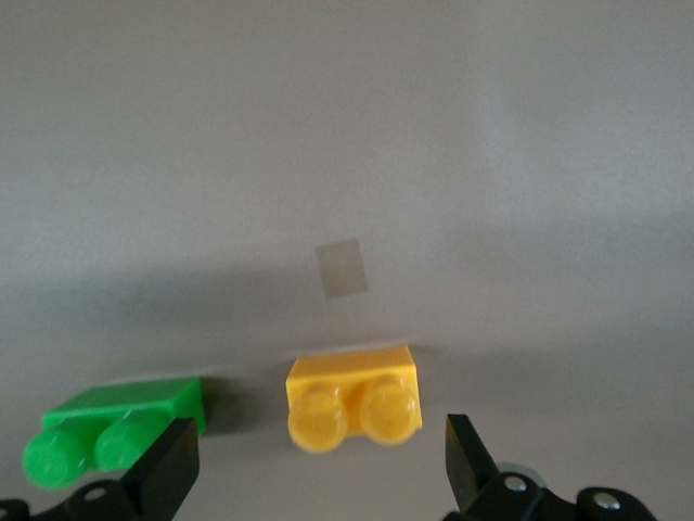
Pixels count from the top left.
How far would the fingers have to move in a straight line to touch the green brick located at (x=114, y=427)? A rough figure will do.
That's about 0.10m.
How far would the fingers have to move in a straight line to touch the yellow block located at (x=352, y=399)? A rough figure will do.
That's about 0.03m.
